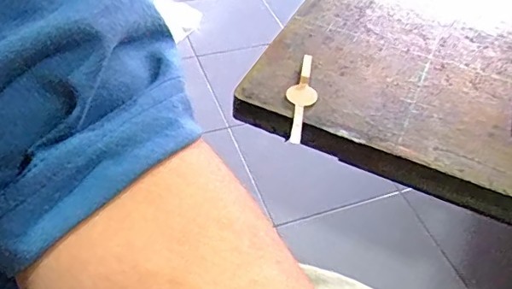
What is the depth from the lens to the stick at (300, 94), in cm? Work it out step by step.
Edges: (308, 54), (294, 143)
Real span across the line of sight ≈ 5.4 cm
Span in pixels = √((308 - 294)² + (143 - 54)²) = 90 px
Focal length ≈ 480 px
Depth = focal length × real span / span in pixels = 480 × 5.4 / 90 = 28.8 cm
